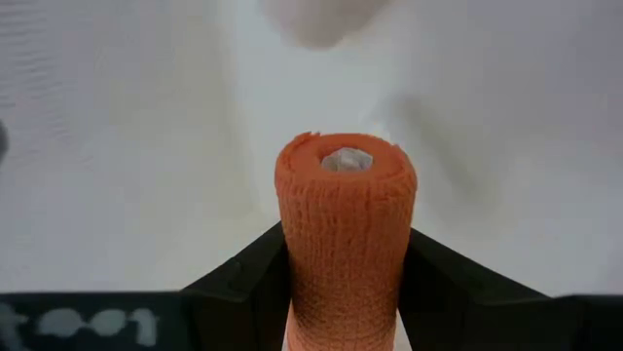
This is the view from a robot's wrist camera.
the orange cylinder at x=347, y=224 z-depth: 7 cm
